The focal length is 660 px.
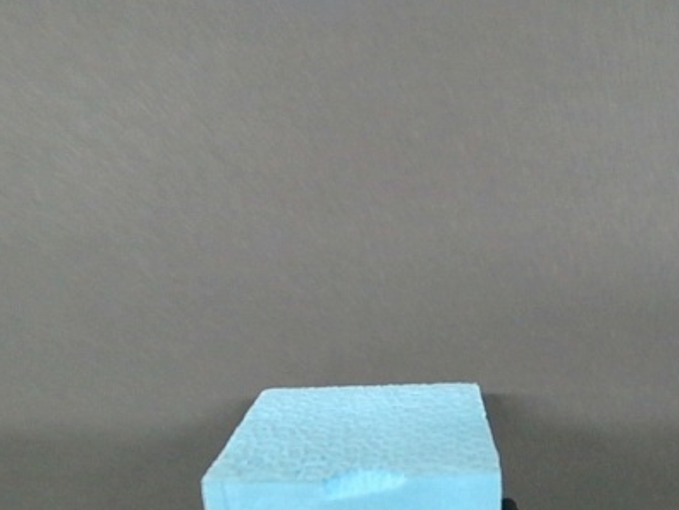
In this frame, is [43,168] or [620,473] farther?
[43,168]

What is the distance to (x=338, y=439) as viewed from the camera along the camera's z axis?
142 millimetres

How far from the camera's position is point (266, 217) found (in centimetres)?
20.5

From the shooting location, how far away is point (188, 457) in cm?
20.3

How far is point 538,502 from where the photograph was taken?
0.19 meters

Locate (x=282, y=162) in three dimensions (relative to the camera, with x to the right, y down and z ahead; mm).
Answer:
(-17, -27, 206)

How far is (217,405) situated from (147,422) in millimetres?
22

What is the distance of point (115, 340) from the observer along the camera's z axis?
20.7 centimetres

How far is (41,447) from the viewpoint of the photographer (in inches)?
8.17

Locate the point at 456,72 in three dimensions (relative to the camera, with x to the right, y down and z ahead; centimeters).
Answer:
(3.5, -5.4, 20.1)

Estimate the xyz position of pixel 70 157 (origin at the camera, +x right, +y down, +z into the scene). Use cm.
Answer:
(-8.0, -2.9, 21.2)

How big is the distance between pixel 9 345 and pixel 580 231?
17.7 centimetres

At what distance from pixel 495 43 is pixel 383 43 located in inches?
1.33

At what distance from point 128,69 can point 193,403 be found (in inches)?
4.05

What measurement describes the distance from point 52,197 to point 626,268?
0.576ft

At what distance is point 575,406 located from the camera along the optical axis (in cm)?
19.1

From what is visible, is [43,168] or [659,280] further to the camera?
[43,168]

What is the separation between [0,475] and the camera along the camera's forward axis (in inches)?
8.21

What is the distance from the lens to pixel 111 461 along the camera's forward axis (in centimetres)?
20.5

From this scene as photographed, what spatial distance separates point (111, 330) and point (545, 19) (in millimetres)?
161
